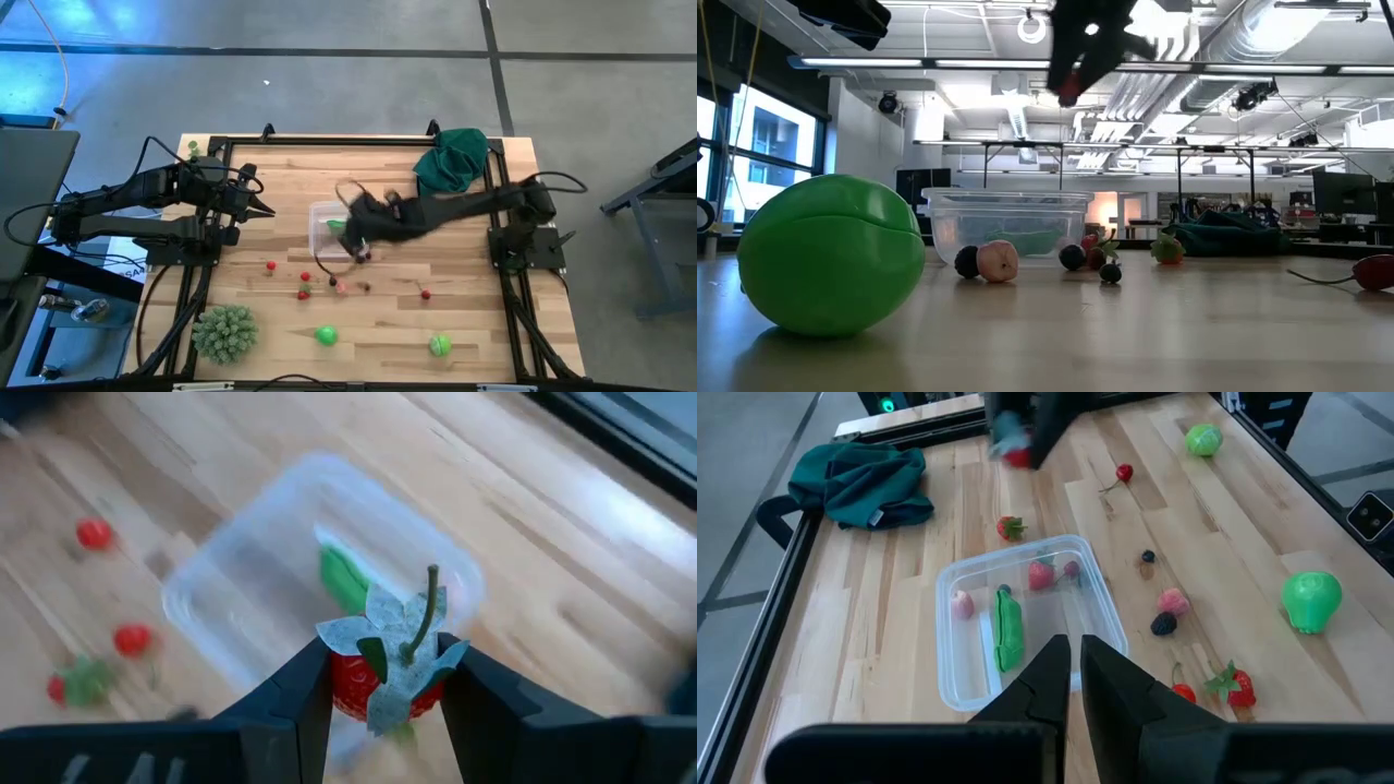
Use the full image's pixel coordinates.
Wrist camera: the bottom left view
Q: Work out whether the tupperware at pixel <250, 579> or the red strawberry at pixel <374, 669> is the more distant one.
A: tupperware
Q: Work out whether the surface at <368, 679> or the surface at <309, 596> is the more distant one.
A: surface at <309, 596>
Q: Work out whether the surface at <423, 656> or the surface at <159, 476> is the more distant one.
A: surface at <159, 476>
